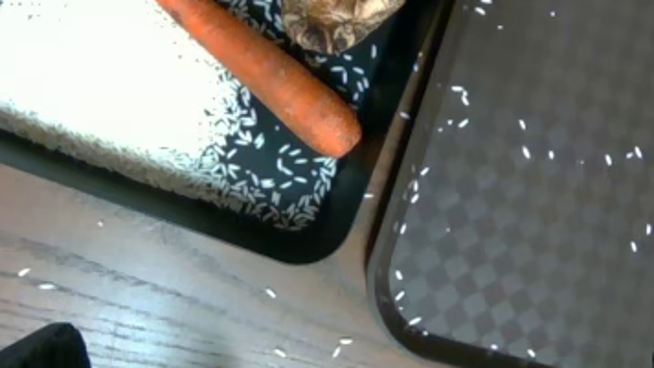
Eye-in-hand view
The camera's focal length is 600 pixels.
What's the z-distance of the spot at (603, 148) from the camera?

roughly 34.0 centimeters

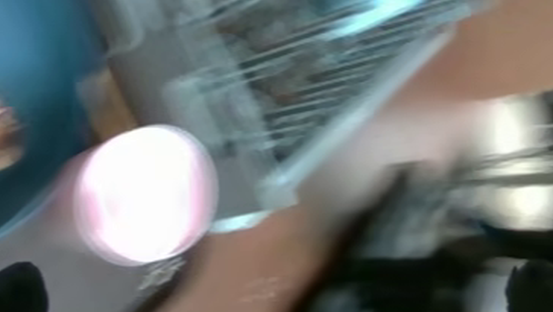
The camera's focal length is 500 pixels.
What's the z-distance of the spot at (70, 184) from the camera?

roughly 33.6 centimeters

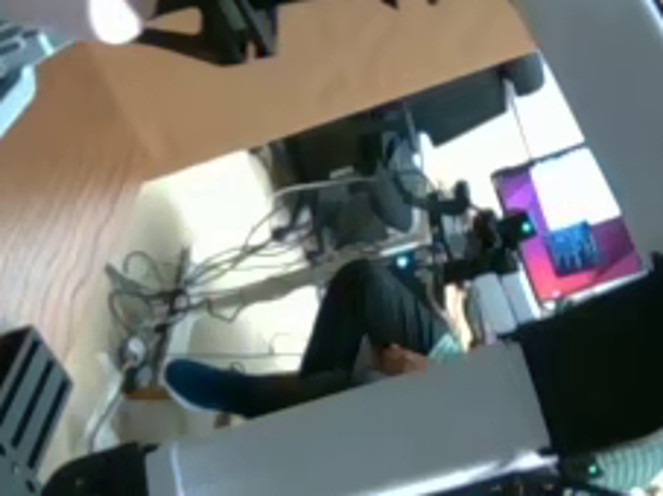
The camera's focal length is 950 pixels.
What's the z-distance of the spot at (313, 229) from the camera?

roughly 305.0 centimeters

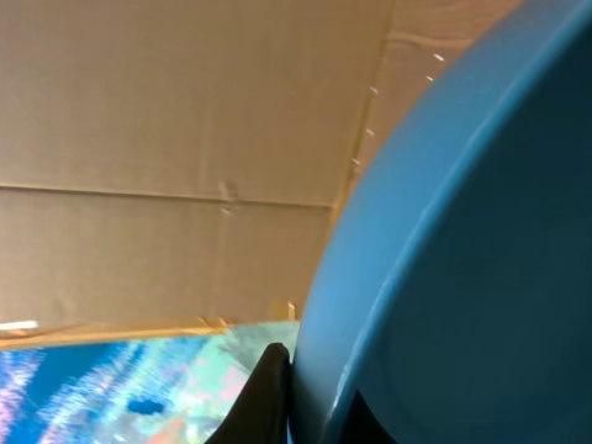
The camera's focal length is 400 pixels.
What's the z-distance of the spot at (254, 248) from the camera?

roughly 61.4 centimeters

